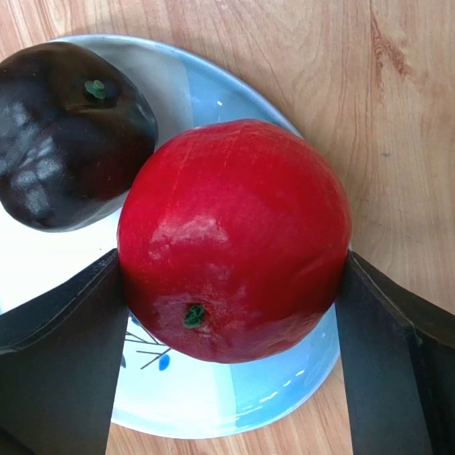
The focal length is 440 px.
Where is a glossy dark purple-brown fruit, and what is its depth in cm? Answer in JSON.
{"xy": [57, 132], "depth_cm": 13.4}
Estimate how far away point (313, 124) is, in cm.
17.2
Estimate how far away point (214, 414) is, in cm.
23.0
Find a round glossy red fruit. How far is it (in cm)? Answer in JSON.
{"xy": [235, 237], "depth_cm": 11.6}
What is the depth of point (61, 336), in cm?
8.7
